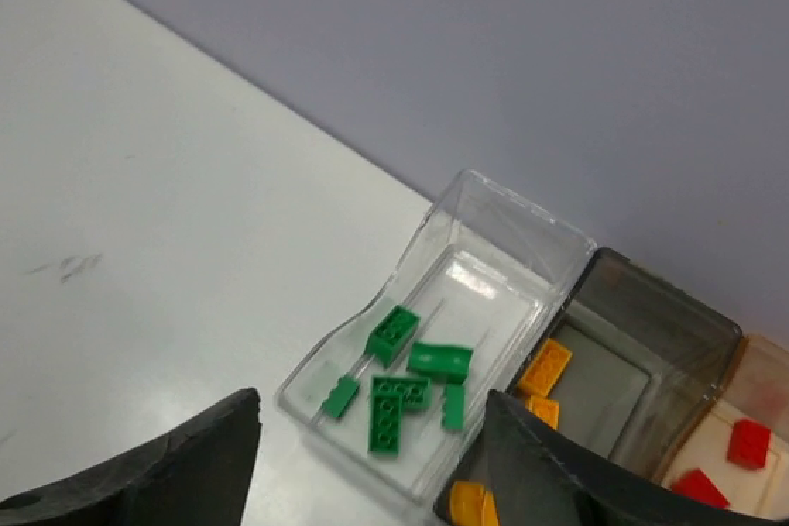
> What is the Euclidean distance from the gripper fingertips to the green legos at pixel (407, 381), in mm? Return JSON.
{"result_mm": 150}
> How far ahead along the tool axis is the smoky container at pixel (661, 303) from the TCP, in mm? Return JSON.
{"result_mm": 114}
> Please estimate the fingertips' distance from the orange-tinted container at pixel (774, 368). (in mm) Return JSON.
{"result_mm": 231}
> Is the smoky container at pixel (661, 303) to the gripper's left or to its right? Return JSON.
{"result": "right"}
